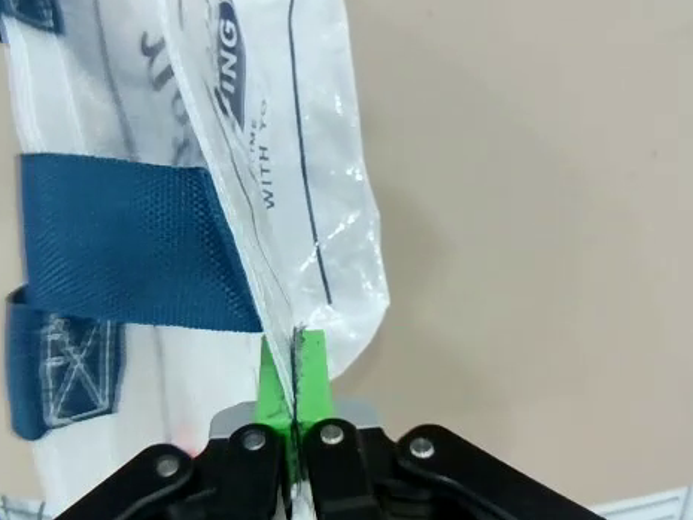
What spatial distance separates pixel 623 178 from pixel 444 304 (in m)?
0.168

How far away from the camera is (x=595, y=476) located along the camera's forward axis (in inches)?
16.04

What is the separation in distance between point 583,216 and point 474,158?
94 mm

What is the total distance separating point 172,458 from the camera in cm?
9.9

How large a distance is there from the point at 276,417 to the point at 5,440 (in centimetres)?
45.8

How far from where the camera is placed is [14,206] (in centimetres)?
39.5

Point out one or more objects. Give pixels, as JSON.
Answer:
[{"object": "bag", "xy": [292, 100]}, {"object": "broad webbing strap", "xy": [128, 242]}]

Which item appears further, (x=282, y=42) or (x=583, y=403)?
(x=583, y=403)

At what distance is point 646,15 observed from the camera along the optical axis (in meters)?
0.349

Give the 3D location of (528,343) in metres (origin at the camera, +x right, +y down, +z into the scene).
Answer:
(0.137, 0.063, 0.390)

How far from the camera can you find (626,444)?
0.402 metres

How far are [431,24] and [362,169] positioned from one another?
118mm

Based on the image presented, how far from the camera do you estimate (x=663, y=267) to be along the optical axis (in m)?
0.378

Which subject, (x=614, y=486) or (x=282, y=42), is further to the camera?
(x=614, y=486)

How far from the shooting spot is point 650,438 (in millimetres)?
401

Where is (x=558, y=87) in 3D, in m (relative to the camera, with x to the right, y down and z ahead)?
(0.156, -0.125, 0.362)

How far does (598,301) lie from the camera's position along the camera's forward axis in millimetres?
384
